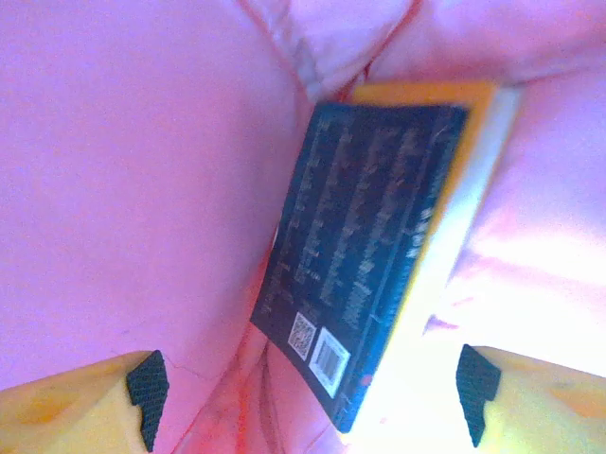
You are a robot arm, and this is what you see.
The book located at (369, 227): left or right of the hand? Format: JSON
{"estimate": "right"}
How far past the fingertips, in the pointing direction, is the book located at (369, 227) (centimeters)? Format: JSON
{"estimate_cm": 13.1}
